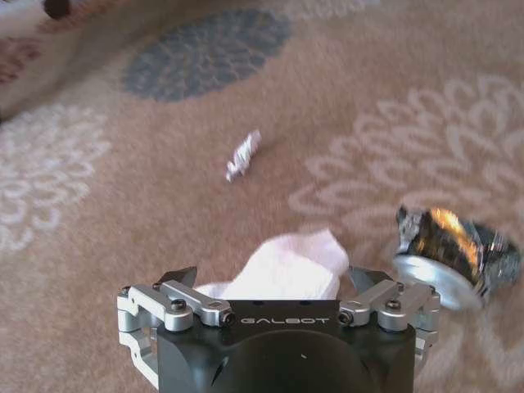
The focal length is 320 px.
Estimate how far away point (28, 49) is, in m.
0.962
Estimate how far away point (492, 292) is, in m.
0.254
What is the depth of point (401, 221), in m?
0.266
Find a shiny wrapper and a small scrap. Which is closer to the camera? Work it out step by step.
Shiny wrapper: pixel (456, 250), depth ≈ 25.5 cm
Small scrap: pixel (242, 155), depth ≈ 40.9 cm
Compare the depths: 25.5 < 40.9
Answer: shiny wrapper
